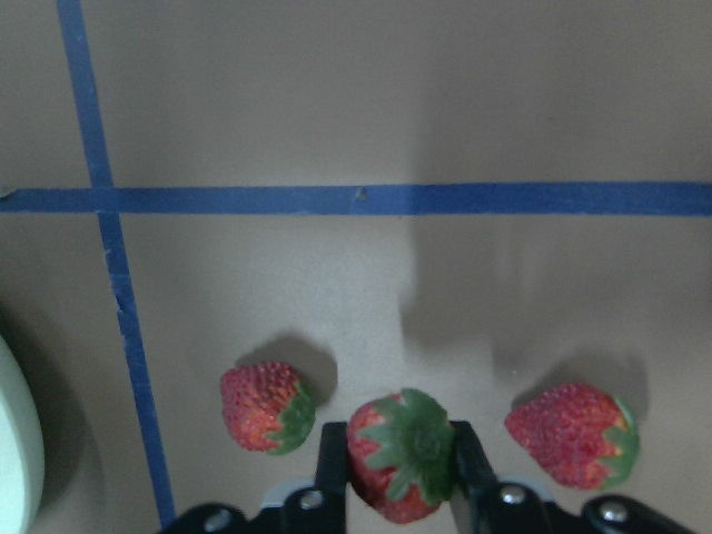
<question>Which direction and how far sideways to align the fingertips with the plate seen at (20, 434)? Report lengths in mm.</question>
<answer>Close to 150 millimeters left.</answer>
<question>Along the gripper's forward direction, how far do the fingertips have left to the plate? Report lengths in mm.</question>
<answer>It's 46 millimeters.</answer>
